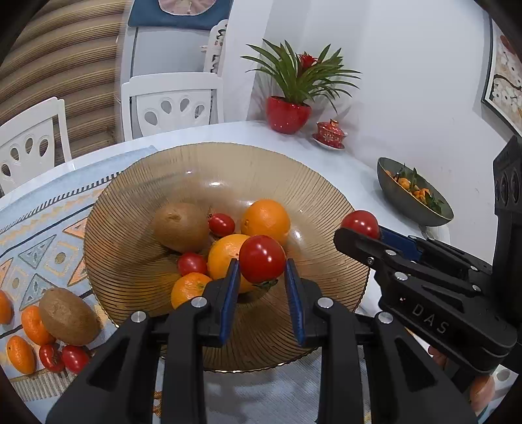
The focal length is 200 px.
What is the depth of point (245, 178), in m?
0.28
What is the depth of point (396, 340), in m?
0.05
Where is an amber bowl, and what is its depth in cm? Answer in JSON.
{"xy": [133, 273], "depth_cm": 15.6}
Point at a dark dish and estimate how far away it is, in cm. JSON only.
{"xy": [401, 198], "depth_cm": 36.4}
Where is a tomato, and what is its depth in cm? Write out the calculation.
Pixel: (261, 256)
Opposite edges: (255, 235), (267, 280)
Apparent span = sqrt((267 - 255)^2 + (280 - 235)^2) = 47 px
True span ≈ 2.7 cm
Depth = focal length * true span / apparent span = 200 * 2.7 / 47 = 11.5 cm
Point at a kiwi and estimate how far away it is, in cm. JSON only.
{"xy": [180, 225], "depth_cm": 17.3}
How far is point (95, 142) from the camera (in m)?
1.12
